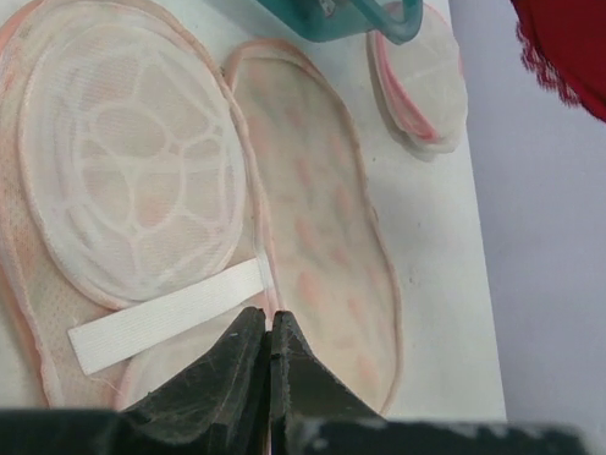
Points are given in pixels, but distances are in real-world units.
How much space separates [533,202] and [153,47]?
65.1cm

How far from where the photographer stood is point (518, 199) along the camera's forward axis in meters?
0.798

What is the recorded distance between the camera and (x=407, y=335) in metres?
0.524

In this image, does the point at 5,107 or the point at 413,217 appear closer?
the point at 5,107

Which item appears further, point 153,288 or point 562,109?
point 562,109

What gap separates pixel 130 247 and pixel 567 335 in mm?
665

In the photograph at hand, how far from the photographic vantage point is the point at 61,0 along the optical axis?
0.239 m

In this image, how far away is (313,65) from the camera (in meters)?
0.465

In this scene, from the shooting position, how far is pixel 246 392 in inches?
3.47

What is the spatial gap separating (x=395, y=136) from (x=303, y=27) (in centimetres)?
18.2

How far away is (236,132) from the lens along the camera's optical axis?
0.330 metres

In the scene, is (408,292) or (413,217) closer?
(408,292)

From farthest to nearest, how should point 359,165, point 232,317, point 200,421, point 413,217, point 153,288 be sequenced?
1. point 413,217
2. point 359,165
3. point 232,317
4. point 153,288
5. point 200,421

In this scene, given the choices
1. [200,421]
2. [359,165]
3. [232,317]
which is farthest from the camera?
[359,165]

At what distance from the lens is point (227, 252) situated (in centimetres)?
31.4

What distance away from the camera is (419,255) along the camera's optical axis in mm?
586

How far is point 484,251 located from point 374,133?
362mm

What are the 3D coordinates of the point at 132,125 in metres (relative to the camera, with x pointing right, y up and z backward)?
(-0.094, 0.056, -0.292)

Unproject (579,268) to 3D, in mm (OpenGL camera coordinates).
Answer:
(383, -57, -737)

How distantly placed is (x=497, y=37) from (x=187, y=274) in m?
0.744

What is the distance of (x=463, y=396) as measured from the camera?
0.611m

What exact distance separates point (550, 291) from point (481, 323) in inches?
5.01

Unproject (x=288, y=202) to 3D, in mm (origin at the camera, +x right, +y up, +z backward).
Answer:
(-11, 19, -406)
